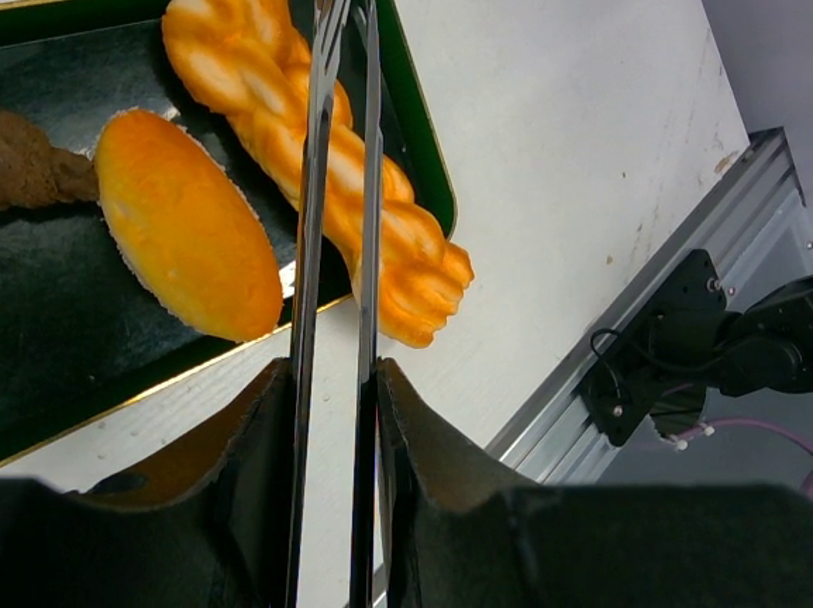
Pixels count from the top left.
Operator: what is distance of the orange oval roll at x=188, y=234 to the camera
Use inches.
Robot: 9.3
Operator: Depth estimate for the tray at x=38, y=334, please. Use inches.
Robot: 10.1
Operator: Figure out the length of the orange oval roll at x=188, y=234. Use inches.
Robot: 4.4
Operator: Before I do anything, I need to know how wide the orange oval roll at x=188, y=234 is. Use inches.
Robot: 2.3
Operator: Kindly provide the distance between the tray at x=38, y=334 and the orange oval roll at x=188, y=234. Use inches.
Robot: 3.6
